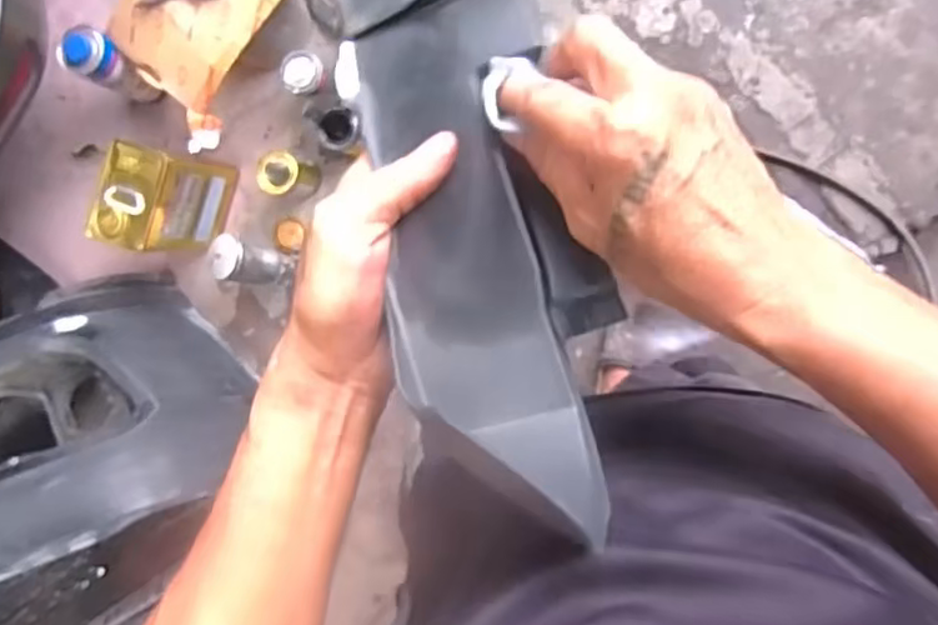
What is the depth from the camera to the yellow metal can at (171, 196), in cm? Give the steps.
Edge pixels: (96, 189), (227, 218)
Physical size parallel to the image plane ≈ 22.8 cm
Size in the image = sqrt((227 - 96)^2 + (218 - 189)^2) = 134 px
Focal length ≈ 760 px
Depth = focal length * physical size / size in the image = 760 * 22.8 / 134 = 129.3 cm
